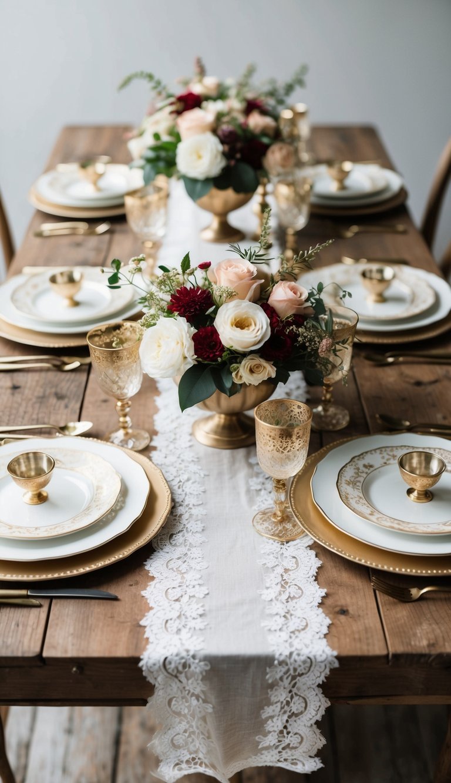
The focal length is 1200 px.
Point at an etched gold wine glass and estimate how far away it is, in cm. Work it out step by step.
Pixel: (280, 462)
Endpoints: (277, 540), (283, 399)
Span in pixels = sqrt((283 - 277)**2 + (540 - 399)**2) = 141 px
True span ~ 21.1 cm
Distance = focal length * true span / span in pixels = 1200 * 21.1 / 141 = 179.6 cm
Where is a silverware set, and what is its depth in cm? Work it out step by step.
Pixel: (72, 228)
Endpoints: (34, 232), (110, 227)
Span in pixels = sqrt((110 - 34)**2 + (232 - 227)**2) = 76 px
True span ~ 17.0 cm
Distance = focal length * true span / span in pixels = 1200 * 17.0 / 76 = 268.4 cm
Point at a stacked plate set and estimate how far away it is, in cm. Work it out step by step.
Pixel: (83, 192)
Endpoints: (28, 197), (142, 185)
Span in pixels = sqrt((142 - 28)**2 + (197 - 185)**2) = 115 px
True span ~ 26.7 cm
Distance = focal length * true span / span in pixels = 1200 * 26.7 / 115 = 278.6 cm
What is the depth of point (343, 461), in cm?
189.4
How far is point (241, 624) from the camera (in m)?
1.69
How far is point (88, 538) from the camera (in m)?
1.76
